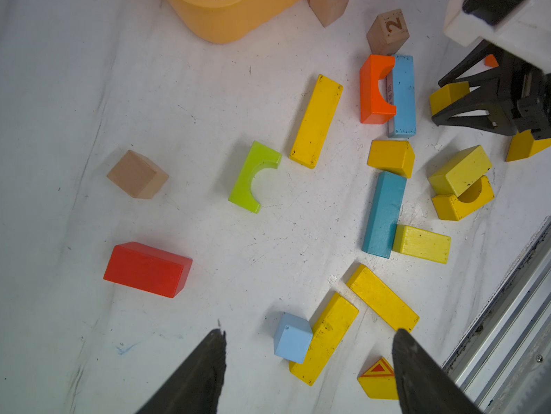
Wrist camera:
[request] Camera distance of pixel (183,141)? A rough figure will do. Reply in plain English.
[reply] I'd say 252 mm.
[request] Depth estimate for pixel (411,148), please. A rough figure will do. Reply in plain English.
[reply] Depth: 250 mm.
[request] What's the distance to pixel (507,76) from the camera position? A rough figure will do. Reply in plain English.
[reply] Looks like 182 mm.
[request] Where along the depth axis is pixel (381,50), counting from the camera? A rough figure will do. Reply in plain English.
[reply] About 251 mm from the camera.
